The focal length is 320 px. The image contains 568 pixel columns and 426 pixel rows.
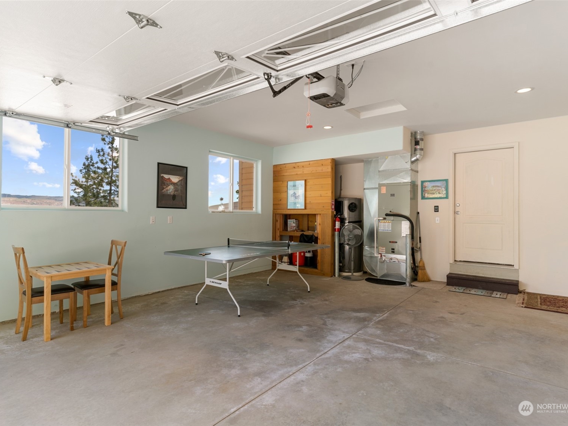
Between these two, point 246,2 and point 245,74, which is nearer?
point 246,2

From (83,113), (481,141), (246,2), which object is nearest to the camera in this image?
(246,2)

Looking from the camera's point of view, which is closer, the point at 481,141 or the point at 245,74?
the point at 245,74

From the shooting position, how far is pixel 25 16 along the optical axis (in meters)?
1.84

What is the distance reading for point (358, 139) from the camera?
645 centimetres

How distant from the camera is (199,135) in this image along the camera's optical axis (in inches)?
235

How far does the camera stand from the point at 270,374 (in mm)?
2625

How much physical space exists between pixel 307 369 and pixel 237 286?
3182mm

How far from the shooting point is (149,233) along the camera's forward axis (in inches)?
203

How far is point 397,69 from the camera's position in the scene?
3600 millimetres

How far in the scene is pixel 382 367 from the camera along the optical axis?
2770mm

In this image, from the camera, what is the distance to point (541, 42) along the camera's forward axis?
311cm

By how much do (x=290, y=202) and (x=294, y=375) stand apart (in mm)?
5051

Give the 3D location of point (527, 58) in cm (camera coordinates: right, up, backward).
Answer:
(252, 160, -341)

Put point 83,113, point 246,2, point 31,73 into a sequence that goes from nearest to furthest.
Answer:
point 246,2, point 31,73, point 83,113

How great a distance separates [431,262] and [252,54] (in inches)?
223

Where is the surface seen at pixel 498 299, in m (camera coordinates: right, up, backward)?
(3.36, -1.35, -5.14)

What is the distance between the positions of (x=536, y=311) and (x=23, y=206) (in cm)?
687

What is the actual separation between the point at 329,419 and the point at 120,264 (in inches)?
123

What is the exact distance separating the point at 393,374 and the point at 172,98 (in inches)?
132

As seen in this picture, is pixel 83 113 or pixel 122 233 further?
pixel 122 233

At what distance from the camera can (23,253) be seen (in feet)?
10.5

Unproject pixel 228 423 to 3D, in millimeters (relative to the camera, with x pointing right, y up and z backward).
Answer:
(-350, -1315, -1988)
